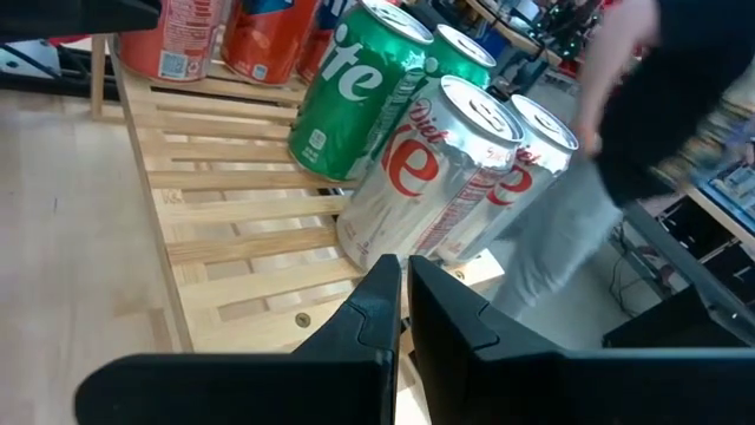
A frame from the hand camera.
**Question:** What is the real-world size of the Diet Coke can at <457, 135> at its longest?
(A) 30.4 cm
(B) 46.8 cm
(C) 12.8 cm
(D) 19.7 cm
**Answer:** (C)

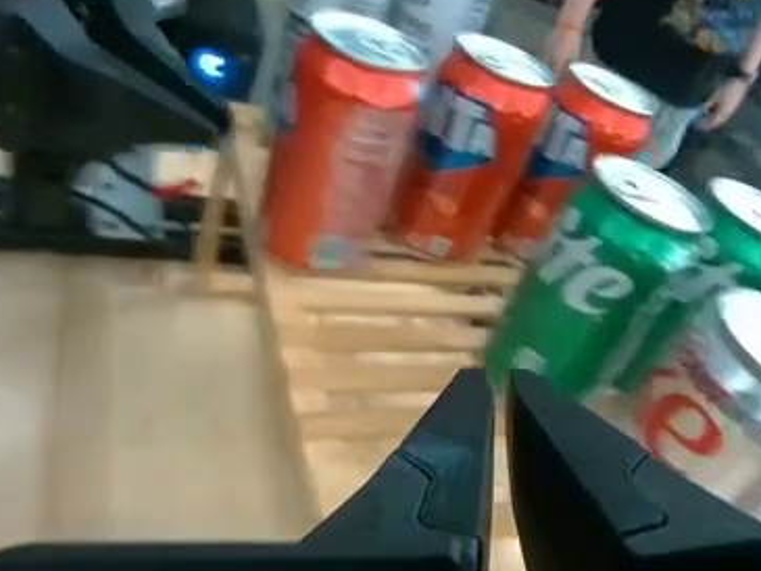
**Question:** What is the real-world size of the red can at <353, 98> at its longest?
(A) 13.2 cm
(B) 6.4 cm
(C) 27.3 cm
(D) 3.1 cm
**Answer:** (A)

